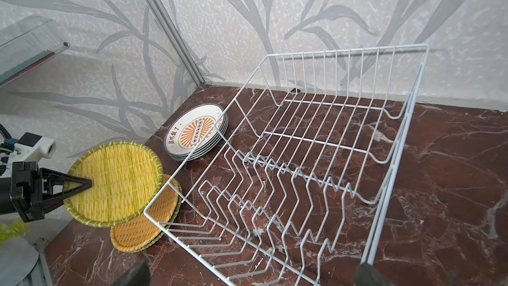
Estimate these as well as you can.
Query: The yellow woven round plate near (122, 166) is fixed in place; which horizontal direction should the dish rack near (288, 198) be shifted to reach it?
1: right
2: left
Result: 2
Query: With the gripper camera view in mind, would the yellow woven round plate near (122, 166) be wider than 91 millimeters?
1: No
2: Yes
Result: 2
